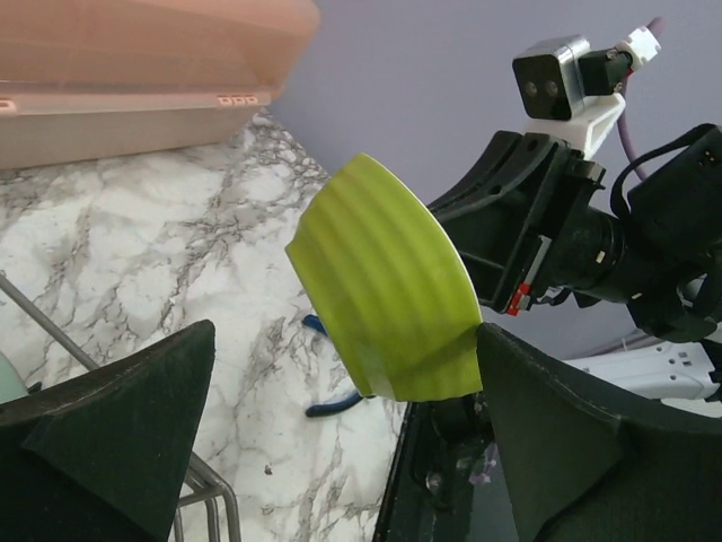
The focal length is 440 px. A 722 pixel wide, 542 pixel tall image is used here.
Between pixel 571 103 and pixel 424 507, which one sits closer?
pixel 571 103

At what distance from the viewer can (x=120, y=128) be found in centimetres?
40.4

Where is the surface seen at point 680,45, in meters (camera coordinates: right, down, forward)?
(0.381, -0.278, 0.528)

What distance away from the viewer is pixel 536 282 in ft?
0.828

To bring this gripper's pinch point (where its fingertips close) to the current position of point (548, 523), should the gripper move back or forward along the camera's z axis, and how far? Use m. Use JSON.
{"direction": "back", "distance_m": 0.058}

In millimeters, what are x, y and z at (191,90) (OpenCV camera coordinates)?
(-163, -174, 412)

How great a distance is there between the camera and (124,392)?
94 millimetres

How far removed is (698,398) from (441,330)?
471 mm

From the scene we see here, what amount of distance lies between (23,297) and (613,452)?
9.33 inches

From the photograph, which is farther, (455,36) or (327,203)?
(455,36)

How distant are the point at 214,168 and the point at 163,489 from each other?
500 mm

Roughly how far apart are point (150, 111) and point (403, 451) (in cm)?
45.9

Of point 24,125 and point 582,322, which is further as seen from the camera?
point 582,322

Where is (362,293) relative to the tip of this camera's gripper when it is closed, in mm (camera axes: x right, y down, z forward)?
(6, -13, 7)

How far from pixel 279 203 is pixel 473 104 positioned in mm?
317

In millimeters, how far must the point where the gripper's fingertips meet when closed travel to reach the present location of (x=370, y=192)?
51

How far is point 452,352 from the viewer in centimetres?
15.7

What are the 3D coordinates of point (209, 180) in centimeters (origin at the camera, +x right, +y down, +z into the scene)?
(-19.0, -11.8, 53.9)

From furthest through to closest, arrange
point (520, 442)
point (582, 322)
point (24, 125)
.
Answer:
point (582, 322) → point (24, 125) → point (520, 442)

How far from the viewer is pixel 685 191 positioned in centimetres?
24.9

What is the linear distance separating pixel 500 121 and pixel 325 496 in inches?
21.59

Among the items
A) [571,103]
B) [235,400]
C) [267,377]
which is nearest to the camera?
[571,103]

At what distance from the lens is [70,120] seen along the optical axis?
1.145 feet

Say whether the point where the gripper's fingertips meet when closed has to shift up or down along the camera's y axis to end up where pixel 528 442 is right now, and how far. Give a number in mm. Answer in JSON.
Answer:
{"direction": "down", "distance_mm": 20}

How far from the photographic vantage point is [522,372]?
10.6 centimetres

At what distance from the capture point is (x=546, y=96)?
260mm

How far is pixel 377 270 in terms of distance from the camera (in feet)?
0.503
